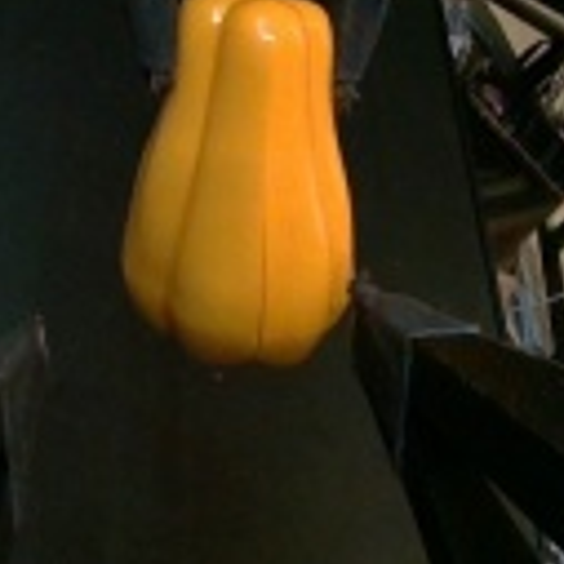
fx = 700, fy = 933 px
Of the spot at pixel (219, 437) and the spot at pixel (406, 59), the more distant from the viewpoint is the spot at pixel (406, 59).
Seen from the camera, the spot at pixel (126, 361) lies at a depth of 31.1 cm.
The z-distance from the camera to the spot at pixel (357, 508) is 35.0 cm.
